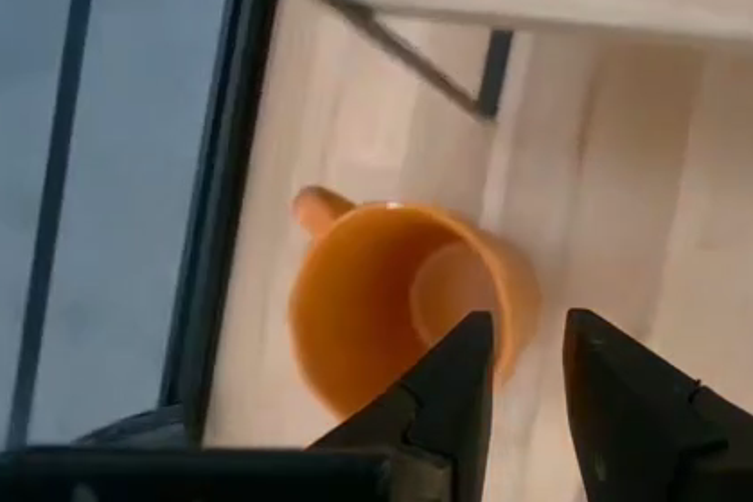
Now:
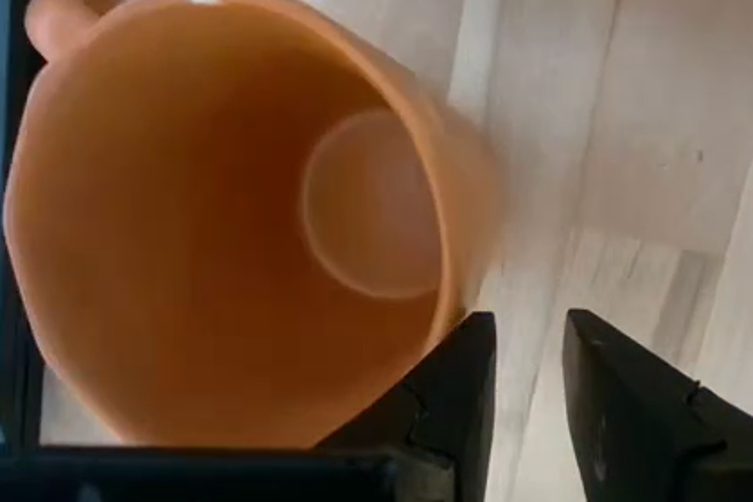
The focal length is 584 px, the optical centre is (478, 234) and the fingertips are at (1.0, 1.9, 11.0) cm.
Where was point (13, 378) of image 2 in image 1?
[193, 409]
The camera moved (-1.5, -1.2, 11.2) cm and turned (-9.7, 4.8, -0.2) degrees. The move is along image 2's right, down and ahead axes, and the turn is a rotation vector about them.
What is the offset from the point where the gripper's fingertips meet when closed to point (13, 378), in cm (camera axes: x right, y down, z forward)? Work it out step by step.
Match in image 1: (193, 409)
Lens distortion: small
Corrected for the turn = (193, 409) rotated by (9.7, -4.8, 0.2) degrees = (141, 310)
Shift in x = 141 - 13 = 128 px
Pixels from centre = 141 - 478 = -337 px
Depth = (focal length * move right - pixels from centre * move ahead) / shift = (584 * (-1.5) - (-337) * 11.2) / 128 = (-876 - (-3774.4)) / 128 = 2898.4 / 128 = 22.6 cm
Right of the camera: about -18.3 cm
Down from the camera: about 5.7 cm
From the fingertips = (right, down, depth) - fingertips = (-18.3, 5.7, 22.6) - (1.0, 1.9, 11.0) = (-19.3, 3.8, 11.6) cm
Would closing now pinch that exact spot? no
